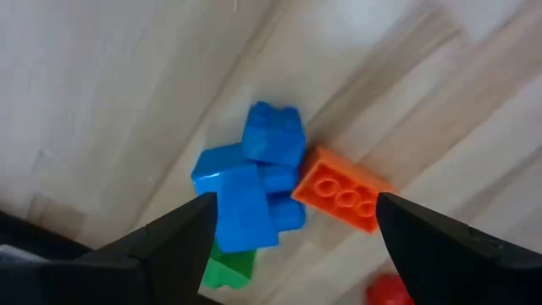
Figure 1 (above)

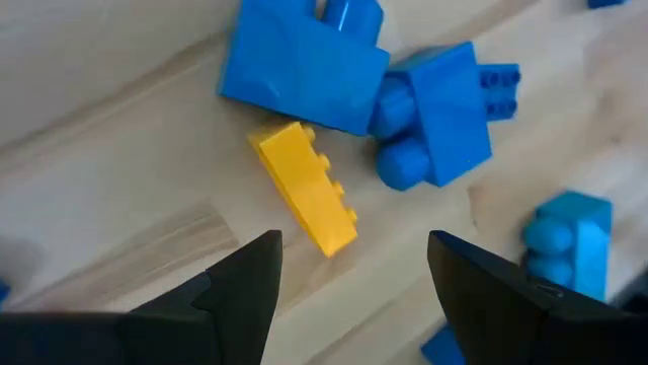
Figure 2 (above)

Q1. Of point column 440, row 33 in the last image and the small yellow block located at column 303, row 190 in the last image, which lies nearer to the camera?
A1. small yellow block located at column 303, row 190 in the last image

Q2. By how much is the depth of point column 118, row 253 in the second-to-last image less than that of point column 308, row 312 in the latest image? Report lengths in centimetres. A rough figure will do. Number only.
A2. 14

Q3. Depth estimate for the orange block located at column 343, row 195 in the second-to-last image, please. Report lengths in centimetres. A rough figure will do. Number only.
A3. 17

